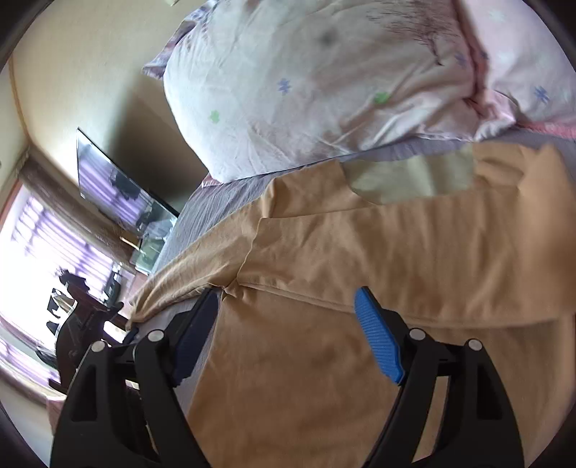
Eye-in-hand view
**distance from the pale floral pillow at pixel (324, 83) to the spot at pixel (119, 191), in millimetres? No need to be exact.**
3256

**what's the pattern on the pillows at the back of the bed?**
scattered small flowers on a pale background

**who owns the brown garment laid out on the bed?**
Can't tell who owns it from the photo.

**Which sits closer to the camera, the spot at pixel (119, 191) or the spot at pixel (148, 97), in this frame?**
spot at pixel (148, 97)

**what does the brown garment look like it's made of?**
It looks like a soft fabric, possibly fleece or brushed knit.

**Please tell me the depth of the spot at pixel (200, 345) as seen from the camera. I need it in millimetres. No need to be exact.**
88

**Which has the lower depth value, the pale floral pillow at pixel (324, 83) or the spot at pixel (430, 320)?**
spot at pixel (430, 320)

